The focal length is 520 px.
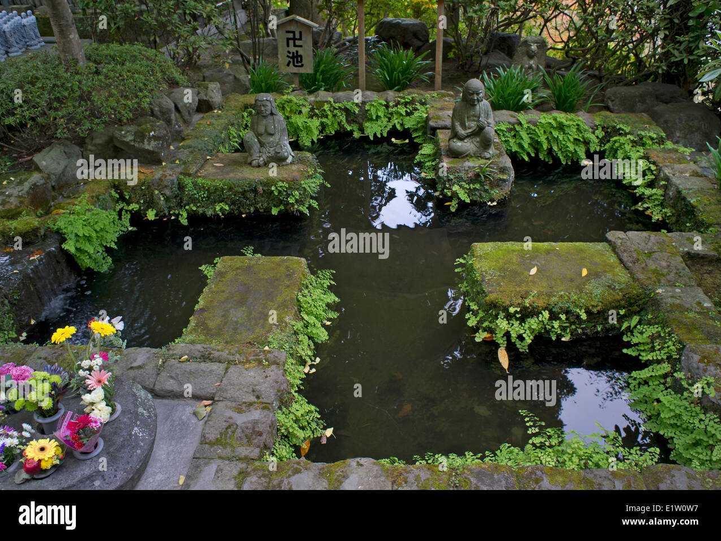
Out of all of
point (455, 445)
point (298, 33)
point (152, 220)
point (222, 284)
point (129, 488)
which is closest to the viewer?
point (129, 488)

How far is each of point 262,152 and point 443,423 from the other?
531 cm

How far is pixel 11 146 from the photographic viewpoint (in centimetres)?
780

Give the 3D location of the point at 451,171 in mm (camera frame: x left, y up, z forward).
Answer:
(-1440, 1576, 8193)

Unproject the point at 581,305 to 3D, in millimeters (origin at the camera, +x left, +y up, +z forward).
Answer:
(-2379, -377, 5545)

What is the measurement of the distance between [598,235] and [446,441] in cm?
450

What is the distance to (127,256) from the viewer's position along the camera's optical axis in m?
7.16

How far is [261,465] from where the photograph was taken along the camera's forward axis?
155 inches

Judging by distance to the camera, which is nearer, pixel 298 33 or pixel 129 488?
pixel 129 488

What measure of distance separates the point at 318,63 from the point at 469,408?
28.1 ft

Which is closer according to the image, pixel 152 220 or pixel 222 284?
pixel 222 284

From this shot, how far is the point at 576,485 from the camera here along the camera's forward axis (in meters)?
3.76

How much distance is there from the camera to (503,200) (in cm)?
827

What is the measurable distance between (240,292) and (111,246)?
2641 mm

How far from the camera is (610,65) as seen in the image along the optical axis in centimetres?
1178

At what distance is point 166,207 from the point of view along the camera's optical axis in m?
7.91

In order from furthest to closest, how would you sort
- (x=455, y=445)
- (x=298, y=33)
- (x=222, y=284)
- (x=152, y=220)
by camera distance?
1. (x=298, y=33)
2. (x=152, y=220)
3. (x=222, y=284)
4. (x=455, y=445)

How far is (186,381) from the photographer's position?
4.59 meters

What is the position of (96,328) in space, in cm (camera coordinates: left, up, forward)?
(187, -41, 364)

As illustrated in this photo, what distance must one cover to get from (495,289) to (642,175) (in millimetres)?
4715

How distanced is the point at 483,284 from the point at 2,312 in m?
5.28

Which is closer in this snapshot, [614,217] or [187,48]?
[614,217]

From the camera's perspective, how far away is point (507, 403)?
16.4 ft
